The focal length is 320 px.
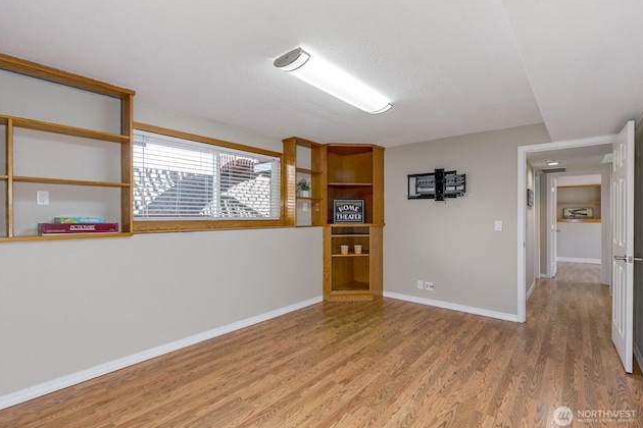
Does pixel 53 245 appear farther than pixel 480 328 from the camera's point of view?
No

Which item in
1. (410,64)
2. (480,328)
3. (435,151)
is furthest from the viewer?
(435,151)

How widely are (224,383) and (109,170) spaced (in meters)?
2.01

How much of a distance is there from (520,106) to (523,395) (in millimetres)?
2411

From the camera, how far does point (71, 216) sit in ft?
8.39

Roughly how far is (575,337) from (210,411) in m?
3.39

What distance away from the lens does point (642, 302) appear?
258cm

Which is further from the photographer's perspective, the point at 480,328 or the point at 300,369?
the point at 480,328

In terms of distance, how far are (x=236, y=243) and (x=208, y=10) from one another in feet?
7.61

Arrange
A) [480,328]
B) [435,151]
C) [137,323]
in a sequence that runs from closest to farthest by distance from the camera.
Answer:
1. [137,323]
2. [480,328]
3. [435,151]

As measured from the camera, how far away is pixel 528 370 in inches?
99.6

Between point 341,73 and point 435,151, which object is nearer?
point 341,73

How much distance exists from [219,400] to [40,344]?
1.31 m

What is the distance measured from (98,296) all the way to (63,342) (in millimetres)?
365

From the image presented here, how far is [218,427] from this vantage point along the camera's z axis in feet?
6.19

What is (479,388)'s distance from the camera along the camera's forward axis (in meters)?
2.28

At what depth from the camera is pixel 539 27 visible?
1.39 metres

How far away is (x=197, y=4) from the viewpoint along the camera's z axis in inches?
63.4

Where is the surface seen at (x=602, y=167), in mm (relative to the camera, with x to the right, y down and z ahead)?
(4517, -747, 5175)

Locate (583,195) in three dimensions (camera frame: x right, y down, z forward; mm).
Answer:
(6931, -501, 8531)

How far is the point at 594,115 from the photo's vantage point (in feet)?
8.40

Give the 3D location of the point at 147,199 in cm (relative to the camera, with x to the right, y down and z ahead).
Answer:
(-167, -14, 310)

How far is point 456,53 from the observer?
80.1 inches
